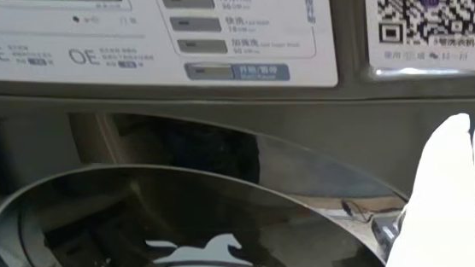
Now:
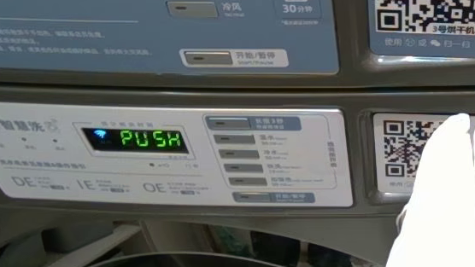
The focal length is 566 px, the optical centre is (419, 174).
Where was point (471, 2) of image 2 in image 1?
out of view
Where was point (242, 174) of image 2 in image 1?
[194, 34]
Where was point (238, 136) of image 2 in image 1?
out of view
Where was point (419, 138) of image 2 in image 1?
out of view
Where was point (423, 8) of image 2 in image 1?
out of view
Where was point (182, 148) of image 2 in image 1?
out of view
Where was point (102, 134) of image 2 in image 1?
out of view
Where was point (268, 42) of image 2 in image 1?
out of view
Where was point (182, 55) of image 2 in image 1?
out of view
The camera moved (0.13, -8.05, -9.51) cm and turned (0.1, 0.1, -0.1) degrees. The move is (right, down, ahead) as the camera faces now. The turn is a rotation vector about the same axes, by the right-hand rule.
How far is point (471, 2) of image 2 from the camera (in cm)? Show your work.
Same point in image 1: out of view, so can't triangulate
Depth by eye ≈ 31.6 cm
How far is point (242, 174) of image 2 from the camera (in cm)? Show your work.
Same point in image 1: (194, 34)
Lens distortion: small
With the camera's turn undone = (194, 34) rotated by (-0.1, -0.1, 0.1) degrees = (193, 35)
Disparity in y = 35 - 174 = -139 px
Pixels from centre = 35 - 174 = -139 px
Depth = (focal length * move down - pixels from centre * move ahead) / disparity = (566 * (-8.05) - (-139) * (-9.51)) / (-139) = (-4556.3 - 1321.89) / (-139) = -5878.19 / (-139) = 42.3 cm
